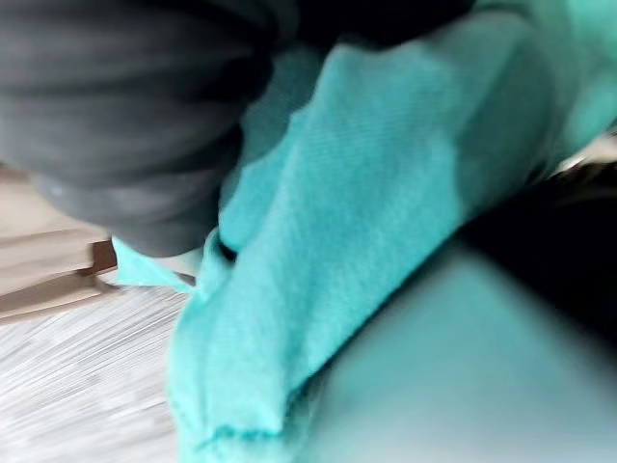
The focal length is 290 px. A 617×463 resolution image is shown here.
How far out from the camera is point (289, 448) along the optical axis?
0.231 ft

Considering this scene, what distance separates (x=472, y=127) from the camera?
0.203 ft

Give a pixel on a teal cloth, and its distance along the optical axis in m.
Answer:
(367, 194), 0.063 m

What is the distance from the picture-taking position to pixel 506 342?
6.6 cm

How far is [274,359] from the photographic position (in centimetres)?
6.7

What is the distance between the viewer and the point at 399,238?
6.5 centimetres

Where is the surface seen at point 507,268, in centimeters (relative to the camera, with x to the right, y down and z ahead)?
(7.1, 0.9, 9.9)

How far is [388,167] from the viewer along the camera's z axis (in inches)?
2.45

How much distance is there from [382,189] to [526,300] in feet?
0.160

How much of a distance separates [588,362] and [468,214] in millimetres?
54

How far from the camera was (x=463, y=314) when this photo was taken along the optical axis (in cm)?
6.3

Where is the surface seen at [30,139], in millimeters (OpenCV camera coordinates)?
(-57, -22, 61)

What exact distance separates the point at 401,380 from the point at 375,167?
46 mm

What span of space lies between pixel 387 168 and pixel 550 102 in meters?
0.045

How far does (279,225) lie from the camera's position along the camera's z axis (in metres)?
0.065
